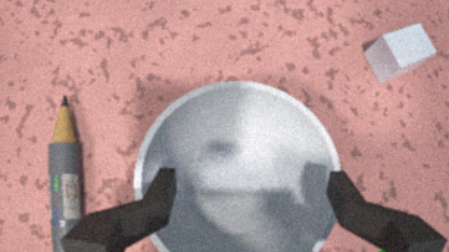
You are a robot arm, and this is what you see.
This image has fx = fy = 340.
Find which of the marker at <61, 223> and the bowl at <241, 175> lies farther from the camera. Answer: bowl
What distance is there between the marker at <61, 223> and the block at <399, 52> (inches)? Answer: 8.2
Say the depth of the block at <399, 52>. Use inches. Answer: 7.0
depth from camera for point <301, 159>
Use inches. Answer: 6.7
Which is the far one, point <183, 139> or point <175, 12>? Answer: point <175, 12>
